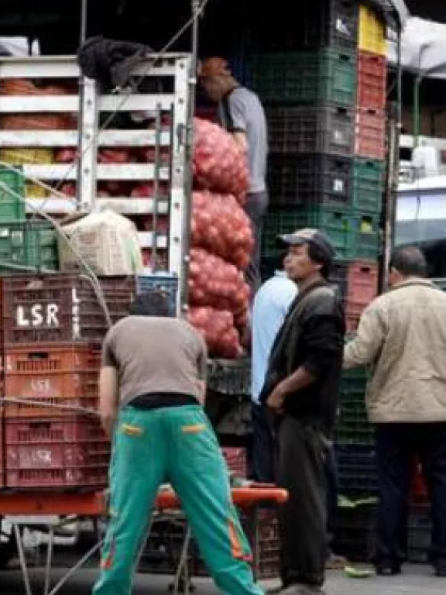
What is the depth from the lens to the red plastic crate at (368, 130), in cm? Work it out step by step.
Opposite edges: (371, 109), (370, 157)
True size across the line of sight ≈ 33.8 cm
Size in the image = √((371 − 370)² + (157 − 109)²) = 48 px
Focal length ≈ 2180 px
Distance = focal length × true size ÷ size in the image = 2180 × 33.8 ÷ 48 = 1535.1 cm
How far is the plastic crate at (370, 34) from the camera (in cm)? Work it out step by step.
Opposite edges: (372, 10), (371, 53)
True size across the line of sight ≈ 30.7 cm
Size in the image = √((372 − 371)² + (53 − 10)²) = 43 px
Distance = focal length × true size ÷ size in the image = 2180 × 30.7 ÷ 43 = 1556.4 cm
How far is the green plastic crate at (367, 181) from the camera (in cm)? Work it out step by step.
Opposite edges: (368, 159), (367, 212)
True size across the line of sight ≈ 37.8 cm
Size in the image = √((368 − 367)² + (212 − 159)²) = 53 px
Distance = focal length × true size ÷ size in the image = 2180 × 37.8 ÷ 53 = 1554.8 cm
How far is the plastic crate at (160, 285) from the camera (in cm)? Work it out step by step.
Opposite edges: (170, 273), (170, 315)
True size across the line of sight ≈ 22.9 cm
Size in the image = 315 − 273 = 42 px
Distance = focal length × true size ÷ size in the image = 2180 × 22.9 ÷ 42 = 1188.6 cm
